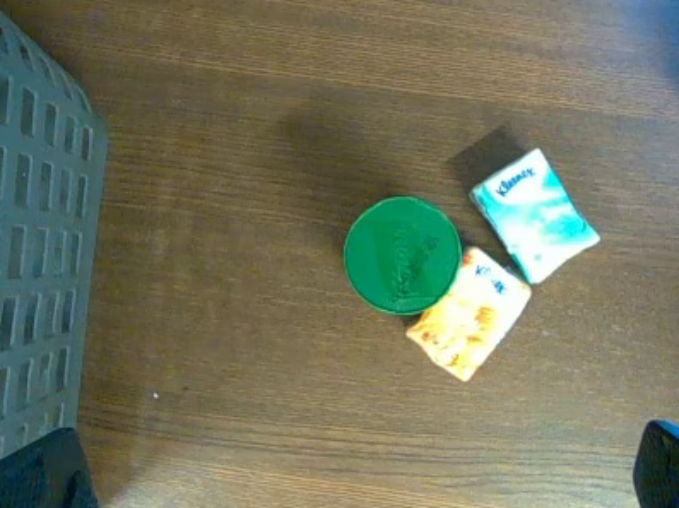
Could you tell me whether the green lid at (404, 252) would fit into a gap 0.11 m wide? Answer: Yes.
I'm about to grab the teal packet at (522, 199). How wide is it? Answer: Approx. 0.052 m.
Let me check the distance from the teal packet at (522, 199) to the green lid at (404, 252). Answer: Approx. 0.101 m.
Which of the teal packet at (522, 199) and the green lid at (404, 252) is the camera farther from? Answer: The teal packet.
